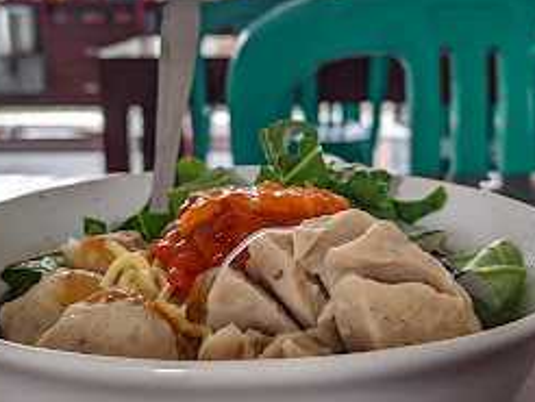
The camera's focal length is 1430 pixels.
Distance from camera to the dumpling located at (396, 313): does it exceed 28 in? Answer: no
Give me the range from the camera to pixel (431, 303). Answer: about 35.7 cm
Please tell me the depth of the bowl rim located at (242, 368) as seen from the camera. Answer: about 32.1 cm
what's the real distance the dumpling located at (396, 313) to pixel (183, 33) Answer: about 18.2 cm
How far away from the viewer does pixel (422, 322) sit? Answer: about 35.5 cm
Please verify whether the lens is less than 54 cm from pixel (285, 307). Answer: yes
